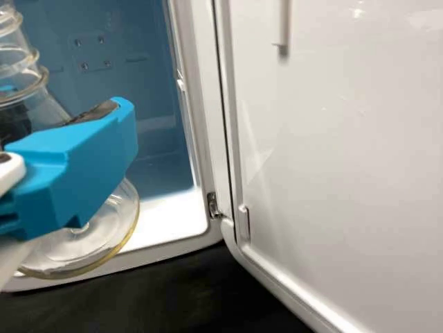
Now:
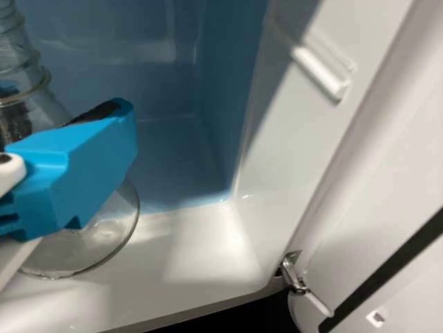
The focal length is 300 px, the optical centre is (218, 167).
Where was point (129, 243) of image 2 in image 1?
[128, 216]
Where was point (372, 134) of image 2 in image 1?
[202, 105]
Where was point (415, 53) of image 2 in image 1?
[195, 67]
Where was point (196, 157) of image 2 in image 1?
[178, 171]
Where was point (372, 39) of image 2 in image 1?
[182, 66]
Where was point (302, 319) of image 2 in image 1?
[230, 243]
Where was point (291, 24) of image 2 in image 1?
[177, 72]
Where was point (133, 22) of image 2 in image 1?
[132, 96]
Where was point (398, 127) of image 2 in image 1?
[205, 97]
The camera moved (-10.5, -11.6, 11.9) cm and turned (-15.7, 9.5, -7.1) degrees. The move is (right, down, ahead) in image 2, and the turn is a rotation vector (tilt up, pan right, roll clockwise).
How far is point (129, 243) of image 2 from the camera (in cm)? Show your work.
Match in image 1: (128, 216)
Lens distortion: small
Without the rotation = (128, 216) rotated by (15.7, -9.5, 7.1) degrees = (70, 118)
Shift in y = 118 - 243 = -125 px
Pixels from centre = 118 - 167 = -49 px
Depth = (focal length * move down - pixels from centre * move ahead) / shift = (300 * (-11.6) - (-49) * 11.9) / (-125) = (-3480 - (-583.1)) / (-125) = -2896.9 / (-125) = 23.2 cm
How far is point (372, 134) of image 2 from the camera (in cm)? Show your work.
Match in image 1: (202, 105)
Lens distortion: small
Without the rotation = (202, 105) rotated by (15.7, -9.5, 7.1) degrees = (161, 4)
Shift in x = 161 - 372 = -211 px
Pixels from centre = 161 - 218 = -57 px
Depth = (focal length * move right - pixels from centre * move ahead) / shift = (300 * (-10.5) - (-57) * 11.9) / (-211) = (-3150 - (-678.3)) / (-211) = -2471.7 / (-211) = 11.7 cm
